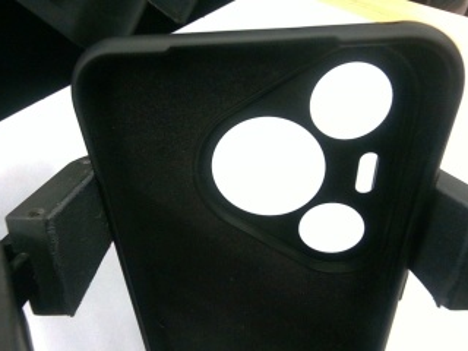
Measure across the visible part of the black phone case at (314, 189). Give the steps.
Real span ~ 8.1 cm
Opposite edges: (105, 200), (433, 183)
Span in pixels = sqrt((433 - 105)**2 + (200 - 183)**2) = 328 px
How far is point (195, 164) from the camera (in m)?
0.077
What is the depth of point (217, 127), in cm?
7.2
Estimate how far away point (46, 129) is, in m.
0.368
